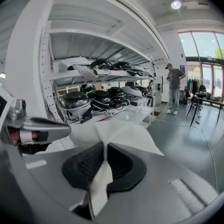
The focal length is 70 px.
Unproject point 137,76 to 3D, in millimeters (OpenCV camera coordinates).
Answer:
(380, -517, 872)

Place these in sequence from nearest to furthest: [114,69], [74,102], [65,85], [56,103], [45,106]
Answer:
[45,106] → [56,103] → [74,102] → [114,69] → [65,85]

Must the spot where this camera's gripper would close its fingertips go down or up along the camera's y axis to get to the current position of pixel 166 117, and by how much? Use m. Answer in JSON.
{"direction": "down", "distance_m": 0.135}

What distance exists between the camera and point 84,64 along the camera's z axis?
18.13 inches

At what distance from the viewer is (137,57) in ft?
3.423

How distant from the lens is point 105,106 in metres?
0.690

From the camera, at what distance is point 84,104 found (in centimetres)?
54.9

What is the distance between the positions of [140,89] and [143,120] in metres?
1.040

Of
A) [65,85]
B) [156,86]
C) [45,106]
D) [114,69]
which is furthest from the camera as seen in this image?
[156,86]

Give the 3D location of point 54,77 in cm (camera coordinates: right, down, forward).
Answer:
(-38.3, -23.1, 31.6)

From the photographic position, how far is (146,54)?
2.226 metres

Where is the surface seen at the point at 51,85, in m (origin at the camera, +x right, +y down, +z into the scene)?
(-0.424, -0.191, 0.338)

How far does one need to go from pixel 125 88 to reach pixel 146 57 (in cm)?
80.6

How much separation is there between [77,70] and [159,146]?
5.051 ft

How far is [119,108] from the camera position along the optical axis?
2.541 ft

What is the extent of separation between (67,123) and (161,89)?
455.2cm

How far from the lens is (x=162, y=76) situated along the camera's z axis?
3.068m

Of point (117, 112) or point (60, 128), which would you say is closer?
point (60, 128)

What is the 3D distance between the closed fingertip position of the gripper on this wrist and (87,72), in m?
0.490

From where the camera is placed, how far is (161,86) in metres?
3.257

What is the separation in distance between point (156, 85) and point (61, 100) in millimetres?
4589

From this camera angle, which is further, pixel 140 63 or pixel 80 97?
pixel 140 63

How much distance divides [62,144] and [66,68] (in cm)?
56.6

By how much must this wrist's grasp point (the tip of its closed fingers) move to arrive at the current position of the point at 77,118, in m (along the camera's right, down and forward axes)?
(-0.285, 0.005, 0.420)

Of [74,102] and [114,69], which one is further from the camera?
[114,69]

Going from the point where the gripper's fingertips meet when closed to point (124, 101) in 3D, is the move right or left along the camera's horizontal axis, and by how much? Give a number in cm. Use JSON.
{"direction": "right", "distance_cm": 17.9}

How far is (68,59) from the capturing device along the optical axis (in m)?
0.401
